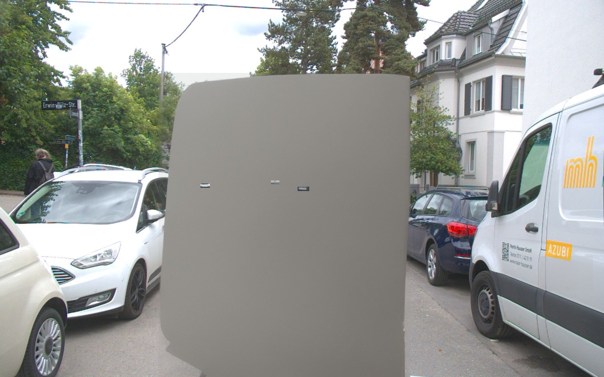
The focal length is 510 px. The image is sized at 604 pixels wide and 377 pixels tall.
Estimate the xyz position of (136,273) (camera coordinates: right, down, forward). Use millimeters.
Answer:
(-1914, 945, 5707)

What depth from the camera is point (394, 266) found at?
9.69m

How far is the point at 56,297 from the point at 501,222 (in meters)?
4.13

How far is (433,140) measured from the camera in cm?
2716

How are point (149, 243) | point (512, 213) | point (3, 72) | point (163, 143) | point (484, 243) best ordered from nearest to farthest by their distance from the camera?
point (512, 213) → point (484, 243) → point (149, 243) → point (3, 72) → point (163, 143)

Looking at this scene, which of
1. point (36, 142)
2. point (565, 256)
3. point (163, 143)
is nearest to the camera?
point (565, 256)

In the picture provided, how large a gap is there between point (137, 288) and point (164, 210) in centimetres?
161

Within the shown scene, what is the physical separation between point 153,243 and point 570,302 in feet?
15.3

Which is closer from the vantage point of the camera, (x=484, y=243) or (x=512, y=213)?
(x=512, y=213)

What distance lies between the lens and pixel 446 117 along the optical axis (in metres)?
27.6

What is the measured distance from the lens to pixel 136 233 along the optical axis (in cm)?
594

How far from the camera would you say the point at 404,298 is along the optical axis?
23.4ft

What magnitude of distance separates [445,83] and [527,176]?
91.4ft

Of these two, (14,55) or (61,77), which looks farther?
(61,77)

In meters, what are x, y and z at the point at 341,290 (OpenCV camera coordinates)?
(0.50, 1.46, 7.40)

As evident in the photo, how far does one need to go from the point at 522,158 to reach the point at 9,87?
8643mm

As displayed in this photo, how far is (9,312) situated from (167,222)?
12.3 feet

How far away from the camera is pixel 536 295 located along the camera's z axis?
169 inches

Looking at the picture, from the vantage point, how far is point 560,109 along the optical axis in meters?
4.24

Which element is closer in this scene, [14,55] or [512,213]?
[512,213]

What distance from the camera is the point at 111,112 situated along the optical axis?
26446mm

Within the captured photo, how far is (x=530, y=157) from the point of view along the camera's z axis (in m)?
4.75

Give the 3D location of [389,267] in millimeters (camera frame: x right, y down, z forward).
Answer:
(1558, 1483, 9585)
